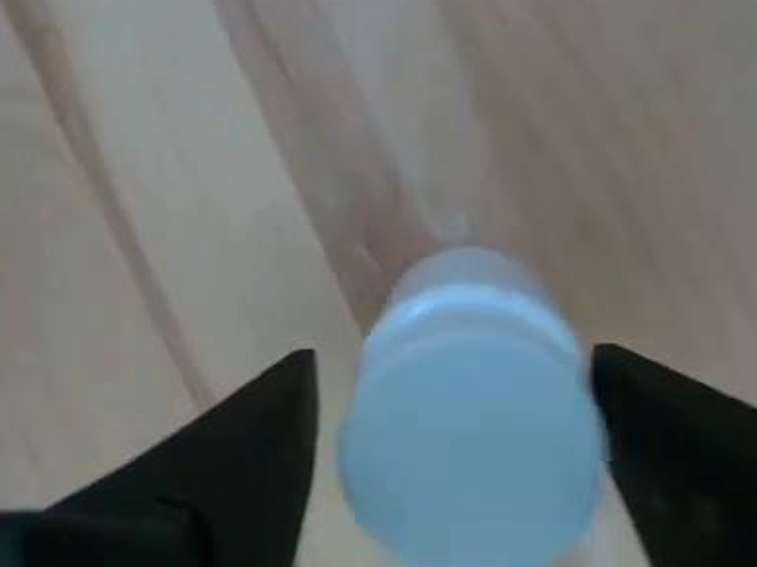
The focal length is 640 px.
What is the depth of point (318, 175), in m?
0.151
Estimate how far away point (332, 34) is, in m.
0.146
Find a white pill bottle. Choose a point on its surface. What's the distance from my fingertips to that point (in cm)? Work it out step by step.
Where the fingertips would meet: pixel (450, 367), depth ~ 11.0 cm
White pill bottle: pixel (469, 426), depth ~ 8.3 cm
Ahead = object depth - fingertip depth = 8.3 - 11.0 = -2.7 cm
Right of the fingertips ~ 0.0 cm
Down from the fingertips ~ 0.3 cm
Distance = sqrt(ahead**2 + right**2 + down**2) = sqrt((-2.7)**2 + 0.0**2 + 0.3**2) = 2.7 cm
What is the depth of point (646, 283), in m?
0.148
